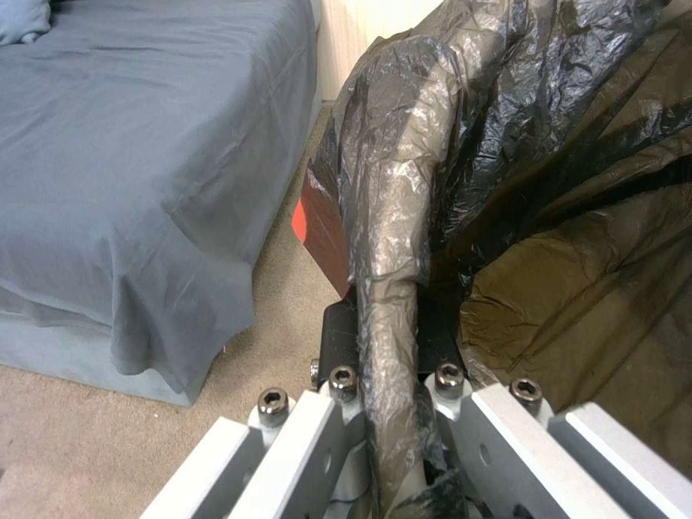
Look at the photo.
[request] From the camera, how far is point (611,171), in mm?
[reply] Around 170 millimetres
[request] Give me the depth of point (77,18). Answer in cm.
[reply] Around 78.1 centimetres
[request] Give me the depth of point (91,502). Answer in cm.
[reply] Around 52.2 centimetres
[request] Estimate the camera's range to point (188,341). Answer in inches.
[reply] Around 17.7 inches
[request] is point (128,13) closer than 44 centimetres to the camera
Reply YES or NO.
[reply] NO
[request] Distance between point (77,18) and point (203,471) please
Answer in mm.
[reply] Around 979 millimetres
